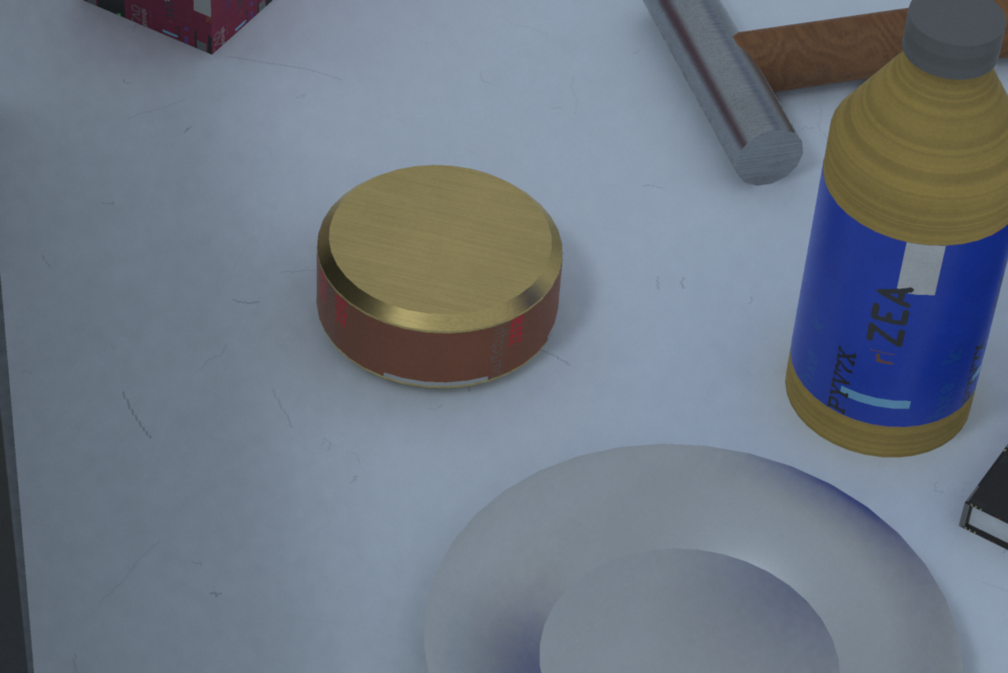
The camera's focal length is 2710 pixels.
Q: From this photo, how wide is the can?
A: 8.4 cm.
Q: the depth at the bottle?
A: 85.3 cm.
